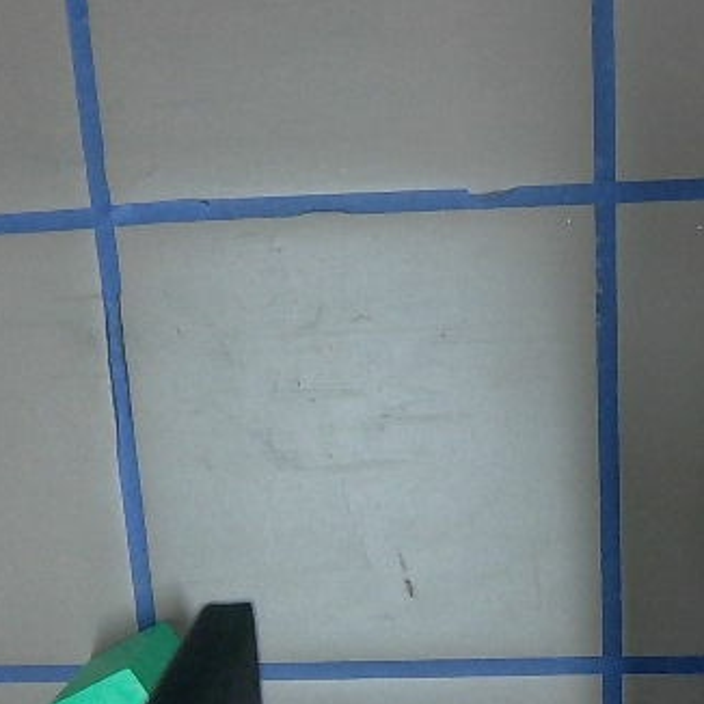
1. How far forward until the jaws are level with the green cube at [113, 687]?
0.295 m
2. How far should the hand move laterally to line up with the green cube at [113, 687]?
left: 0.200 m
